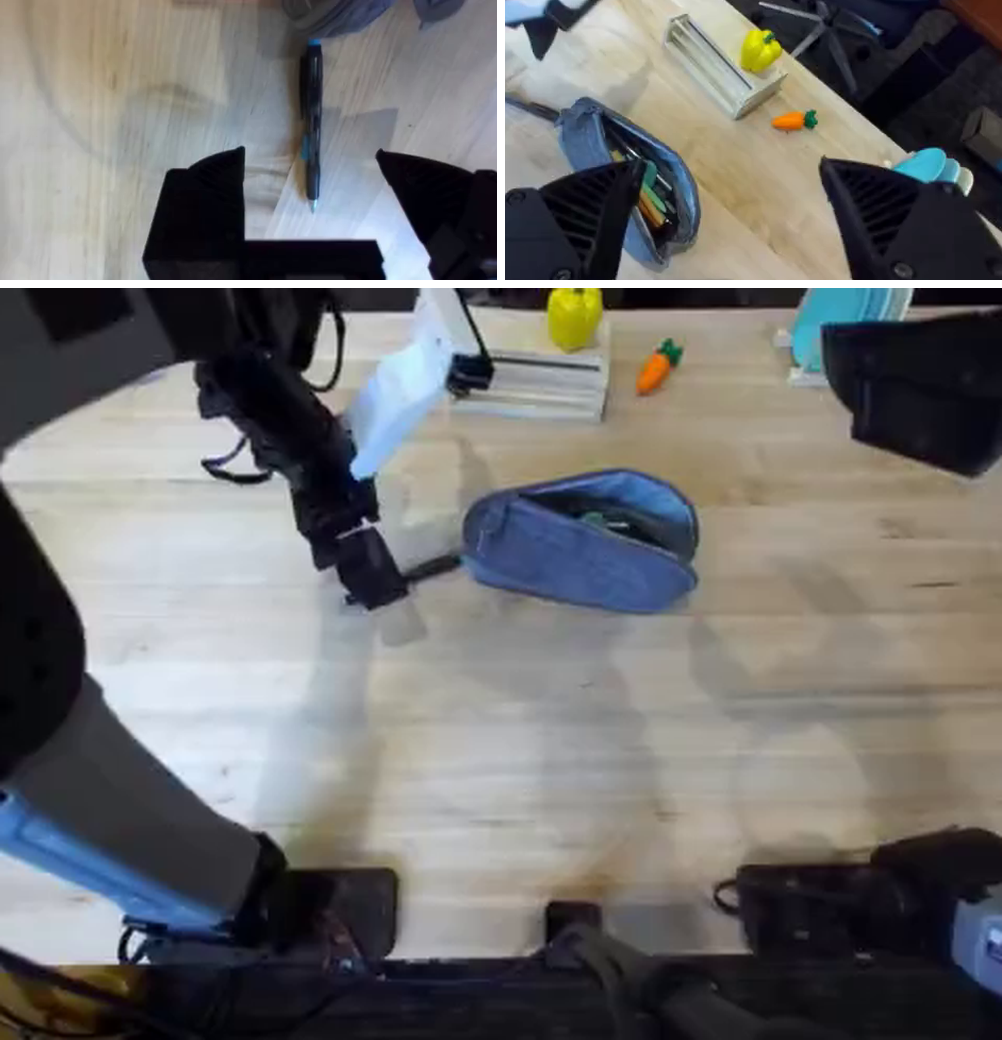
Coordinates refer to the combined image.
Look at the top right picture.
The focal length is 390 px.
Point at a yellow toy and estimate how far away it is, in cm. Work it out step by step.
Position in the image: (759, 50)
Edges: (761, 30), (761, 73)
Size in pixels = 73 - 30 = 43 px
Real size ≈ 6.3 cm
Depth = focal length * real size / size in pixels = 390 * 6.3 / 43 = 57.1 cm
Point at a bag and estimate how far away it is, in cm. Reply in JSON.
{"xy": [686, 195], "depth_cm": 47.7}
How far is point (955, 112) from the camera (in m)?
2.081
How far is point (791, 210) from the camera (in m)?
0.591
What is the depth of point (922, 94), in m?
1.493
